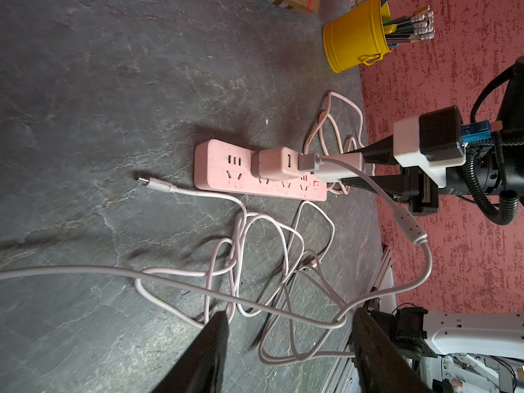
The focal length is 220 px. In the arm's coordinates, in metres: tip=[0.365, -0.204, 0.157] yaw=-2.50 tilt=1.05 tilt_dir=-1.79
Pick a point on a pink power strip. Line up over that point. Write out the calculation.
Pink power strip: pixel (223, 161)
Going straight down, the gripper lands at: (160, 279)
Gap right in the picture ~ 0.045 m
Gap up in the picture ~ 0.096 m
Picture right, in the arm's axes = (cos(yaw), sin(yaw)) = (cos(-2.50), sin(-2.50)) = (-0.801, -0.598)
Picture up, in the arm's axes = (-sin(yaw), cos(yaw)) = (0.598, -0.801)
Move = gap right * picture right + gap up * picture up = 0.045 * (-0.801, -0.598) + 0.096 * (0.598, -0.801) = (0.021, -0.104) m
New position = tip + move = (0.365, -0.204) + (0.021, -0.104) = (0.386, -0.308) m
Distance to move = sqrt(0.021**2 + (-0.104)**2) = 0.106 m
Lined up before the move (within 0.02 m)? 0.106 >= 0.02, so no
